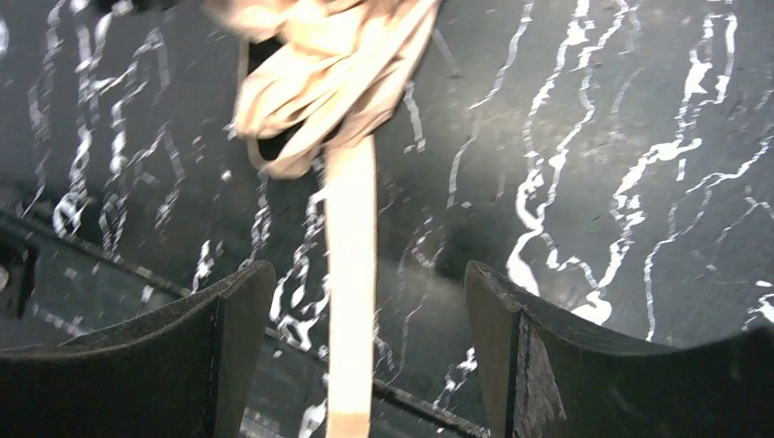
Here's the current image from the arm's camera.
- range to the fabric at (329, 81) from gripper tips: 0.117 meters.
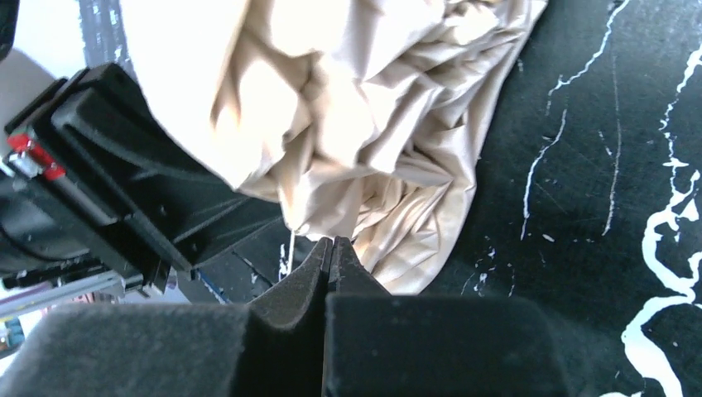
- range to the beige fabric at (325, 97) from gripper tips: 0.063 meters.
